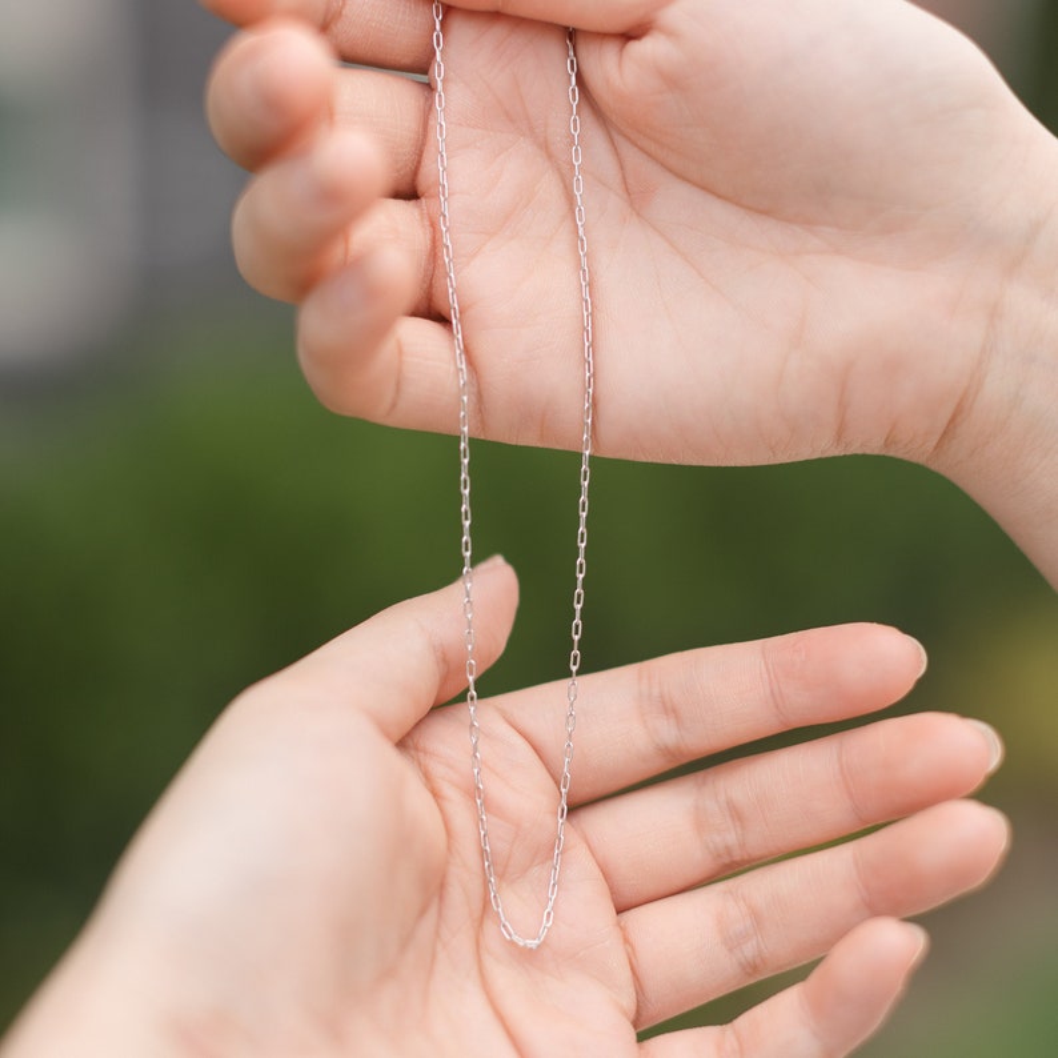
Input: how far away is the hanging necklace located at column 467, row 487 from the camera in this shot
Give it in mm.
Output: 340 millimeters.
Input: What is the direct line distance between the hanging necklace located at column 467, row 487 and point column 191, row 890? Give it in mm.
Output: 93 millimeters.
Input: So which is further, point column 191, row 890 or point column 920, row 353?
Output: Point column 920, row 353.
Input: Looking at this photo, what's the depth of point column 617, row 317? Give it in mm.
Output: 344 millimeters.
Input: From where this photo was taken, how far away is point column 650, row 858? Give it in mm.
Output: 338 millimeters.
